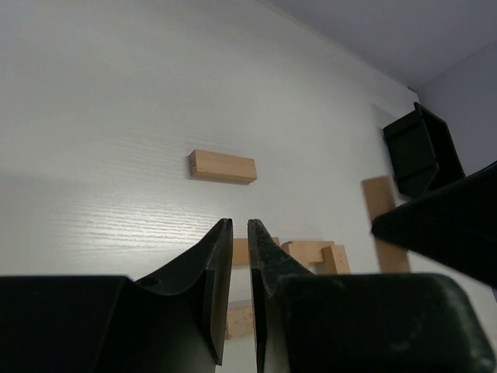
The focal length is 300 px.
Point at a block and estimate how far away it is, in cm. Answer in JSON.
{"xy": [207, 165], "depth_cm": 30.9}
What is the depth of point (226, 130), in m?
0.36
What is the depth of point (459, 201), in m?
0.17
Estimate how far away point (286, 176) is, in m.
0.40
